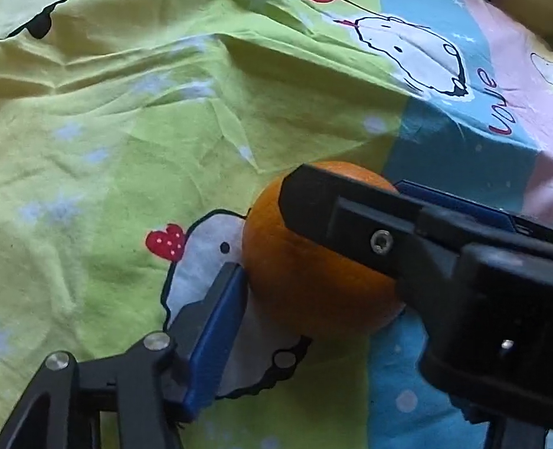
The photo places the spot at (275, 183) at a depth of 11.9 centimeters.
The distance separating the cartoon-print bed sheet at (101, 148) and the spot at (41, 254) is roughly 4.5 centimeters.
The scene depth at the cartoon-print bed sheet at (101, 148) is 12.2 centimeters.
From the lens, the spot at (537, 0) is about 35.9 centimeters away.
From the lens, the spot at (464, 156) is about 18.2 centimeters away.
